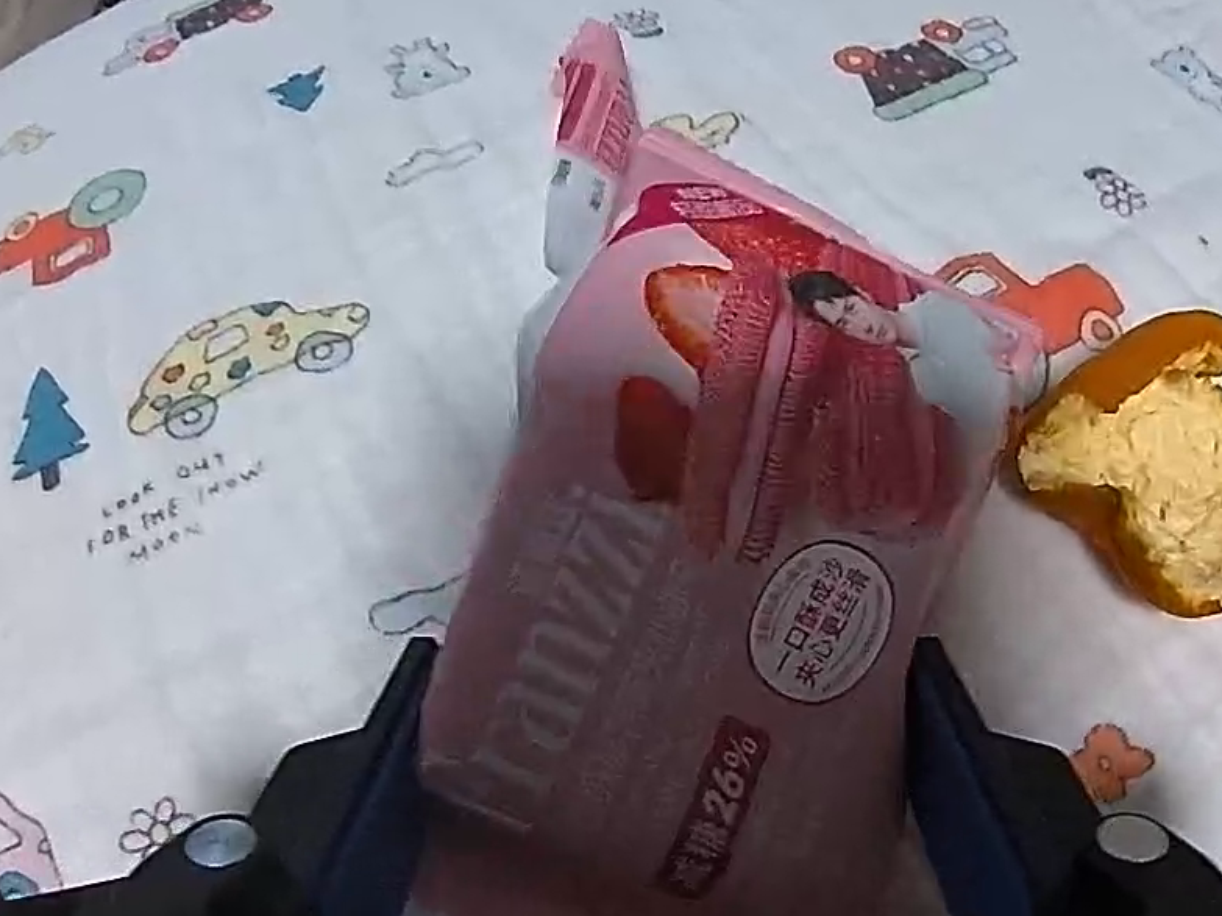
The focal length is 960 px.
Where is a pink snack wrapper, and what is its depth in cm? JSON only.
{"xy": [760, 434], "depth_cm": 11.0}
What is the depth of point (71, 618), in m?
0.141
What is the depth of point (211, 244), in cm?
19.3
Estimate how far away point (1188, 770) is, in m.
0.122
